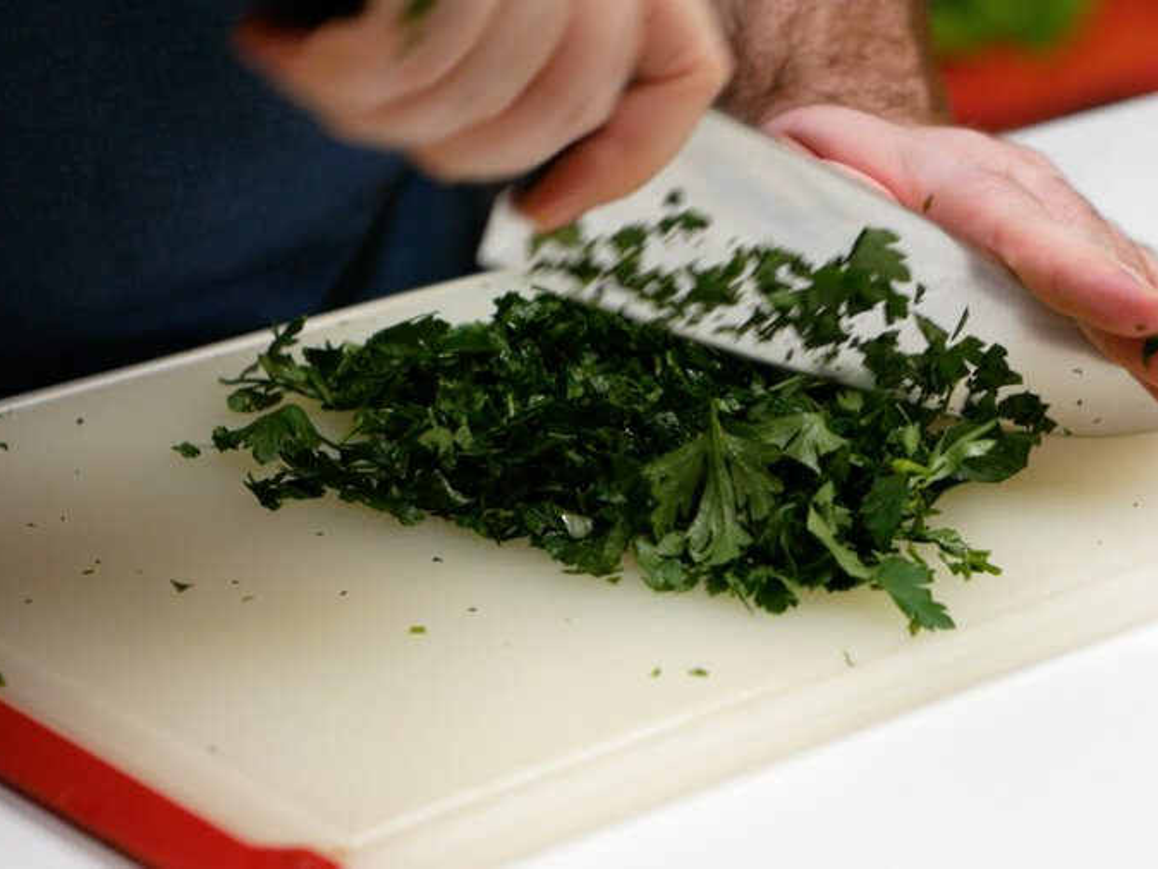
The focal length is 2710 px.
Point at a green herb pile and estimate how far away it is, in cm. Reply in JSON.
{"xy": [660, 430], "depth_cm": 73.0}
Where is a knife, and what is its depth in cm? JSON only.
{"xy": [823, 230], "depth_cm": 73.1}
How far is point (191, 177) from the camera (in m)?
0.897
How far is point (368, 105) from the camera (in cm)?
60.9
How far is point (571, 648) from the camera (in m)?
0.684
